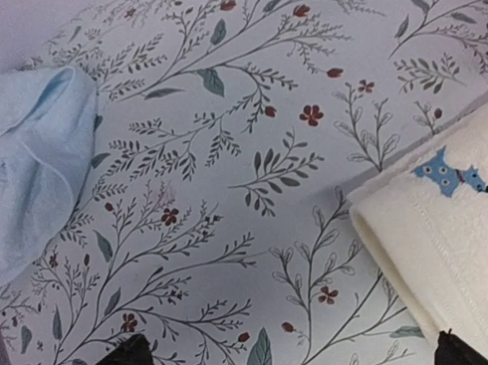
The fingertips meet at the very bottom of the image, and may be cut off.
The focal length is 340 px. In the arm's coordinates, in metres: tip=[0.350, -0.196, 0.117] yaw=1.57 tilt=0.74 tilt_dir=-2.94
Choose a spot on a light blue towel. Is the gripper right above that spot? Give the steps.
Light blue towel: pixel (27, 166)
Going straight down, the gripper lands at: (328, 317)
Error right in the picture ≈ -0.291 m
Error up in the picture ≈ 0.120 m
Picture right, in the arm's axes = (cos(yaw), sin(yaw)) = (cos(1.57), sin(1.57)) = (0.001, 1.000)
Picture up, in the arm's axes = (-sin(yaw), cos(yaw)) = (-1.000, 0.001)
Move = error right × picture right + error up × picture up = -0.291 × (0.001, 1.000) + 0.120 × (-1.000, 0.001) = (-0.120, -0.291) m
Goal = tip + move = (0.350, -0.196) + (-0.120, -0.291) = (0.230, -0.487) m
Length of the move = √((-0.120)² + (-0.291)²) = 0.315 m
Lined up (within 0.02 m)? 0.315 ≥ 0.02, so no
